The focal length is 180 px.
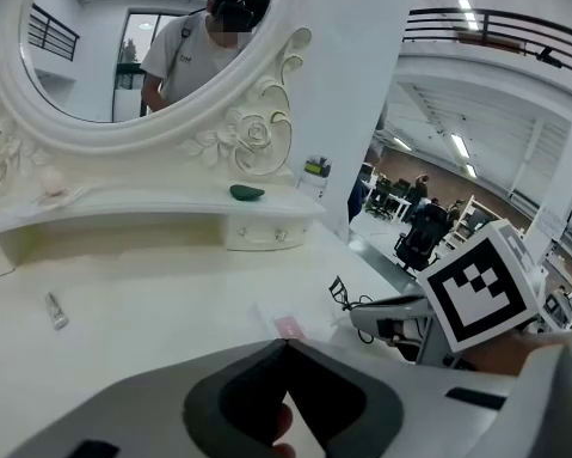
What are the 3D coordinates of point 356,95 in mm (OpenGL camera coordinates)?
(182, 356, -412)

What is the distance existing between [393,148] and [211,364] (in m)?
5.75

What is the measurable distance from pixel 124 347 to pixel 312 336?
20.7cm

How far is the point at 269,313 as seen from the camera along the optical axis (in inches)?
7.66

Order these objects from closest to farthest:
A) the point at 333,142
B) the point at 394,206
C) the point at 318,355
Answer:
the point at 318,355 < the point at 333,142 < the point at 394,206

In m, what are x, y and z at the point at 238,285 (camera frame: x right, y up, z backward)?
(-0.067, -0.078, -0.238)

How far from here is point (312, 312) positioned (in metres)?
0.23

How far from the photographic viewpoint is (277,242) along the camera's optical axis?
1.041 ft

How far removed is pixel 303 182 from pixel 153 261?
345 mm

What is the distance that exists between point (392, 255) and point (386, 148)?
3.41 m

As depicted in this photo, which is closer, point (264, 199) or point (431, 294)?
point (431, 294)

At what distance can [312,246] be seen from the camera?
387mm

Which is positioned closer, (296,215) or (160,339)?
(160,339)

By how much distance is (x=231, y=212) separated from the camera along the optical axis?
0.821 ft

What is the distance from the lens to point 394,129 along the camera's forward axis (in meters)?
3.99

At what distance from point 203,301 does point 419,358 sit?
0.749 feet

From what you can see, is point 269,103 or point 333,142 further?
point 333,142

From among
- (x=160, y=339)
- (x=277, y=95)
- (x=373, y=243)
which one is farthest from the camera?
(x=373, y=243)

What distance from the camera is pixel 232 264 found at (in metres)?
0.27

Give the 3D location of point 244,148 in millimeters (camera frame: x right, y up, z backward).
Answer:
(-76, 149, -322)

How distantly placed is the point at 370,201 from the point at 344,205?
441.5 centimetres

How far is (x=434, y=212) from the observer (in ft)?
6.90

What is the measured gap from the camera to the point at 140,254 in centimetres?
23.4
